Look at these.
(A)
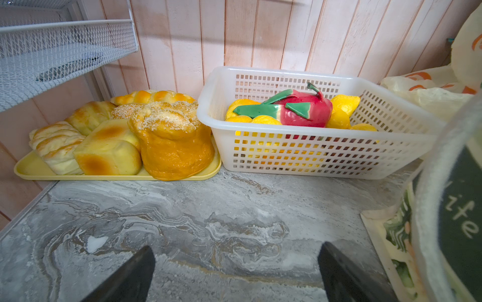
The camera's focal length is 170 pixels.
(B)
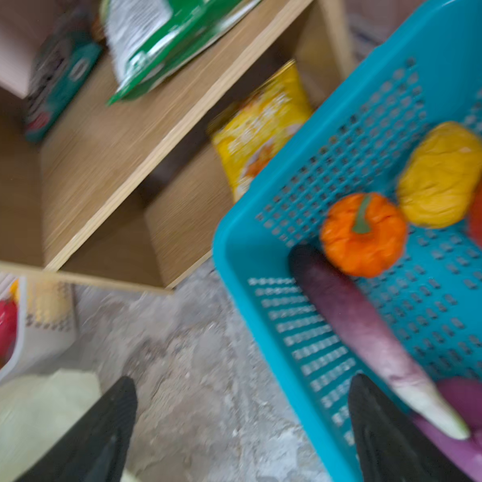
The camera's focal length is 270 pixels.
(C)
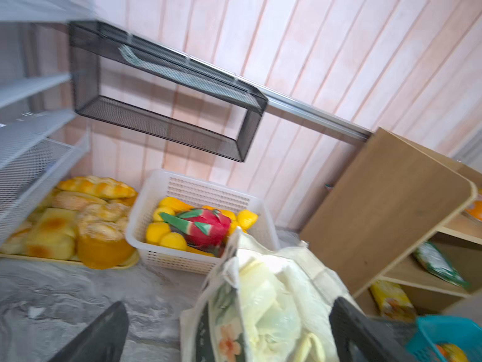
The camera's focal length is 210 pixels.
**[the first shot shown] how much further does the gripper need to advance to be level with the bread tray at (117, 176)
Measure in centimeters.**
14.8

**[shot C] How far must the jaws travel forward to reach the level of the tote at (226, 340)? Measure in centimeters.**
8.1

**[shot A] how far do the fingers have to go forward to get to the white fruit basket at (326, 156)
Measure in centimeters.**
15.1

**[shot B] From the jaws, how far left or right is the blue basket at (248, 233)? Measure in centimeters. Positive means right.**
1.0

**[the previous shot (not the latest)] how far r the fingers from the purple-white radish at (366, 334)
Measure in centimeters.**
14.6

